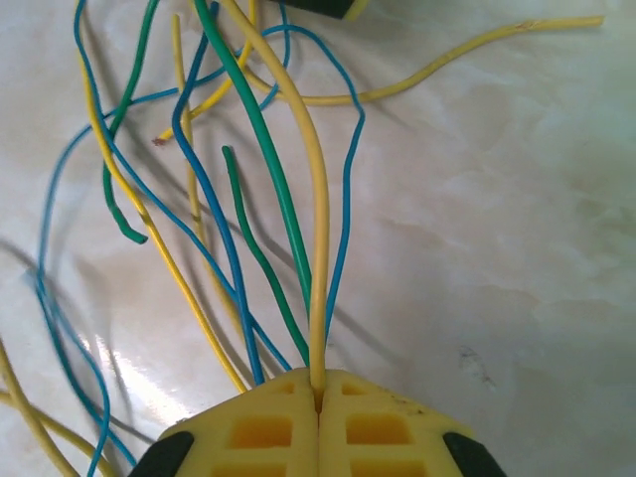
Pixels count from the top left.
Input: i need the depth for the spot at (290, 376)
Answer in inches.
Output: 3.4 inches
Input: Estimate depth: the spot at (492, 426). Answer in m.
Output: 0.124 metres
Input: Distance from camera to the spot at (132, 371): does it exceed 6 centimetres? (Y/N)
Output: Y
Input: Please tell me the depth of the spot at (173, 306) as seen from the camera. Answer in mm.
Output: 140 millimetres
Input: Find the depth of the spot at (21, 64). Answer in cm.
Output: 16.3 centimetres
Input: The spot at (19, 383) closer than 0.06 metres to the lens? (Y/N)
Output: N
